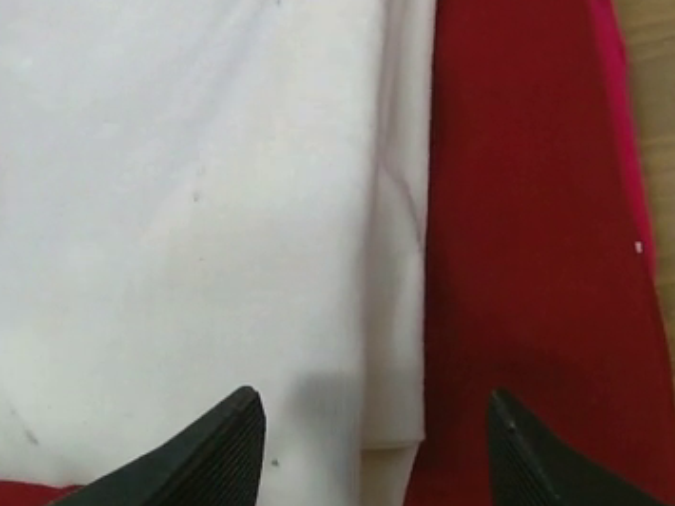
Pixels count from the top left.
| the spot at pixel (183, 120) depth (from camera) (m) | 0.22 |
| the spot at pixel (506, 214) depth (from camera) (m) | 0.18 |
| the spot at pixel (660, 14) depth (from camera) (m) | 0.22 |
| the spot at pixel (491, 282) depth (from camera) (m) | 0.18 |
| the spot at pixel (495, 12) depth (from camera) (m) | 0.18 |
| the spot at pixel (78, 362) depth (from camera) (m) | 0.22 |
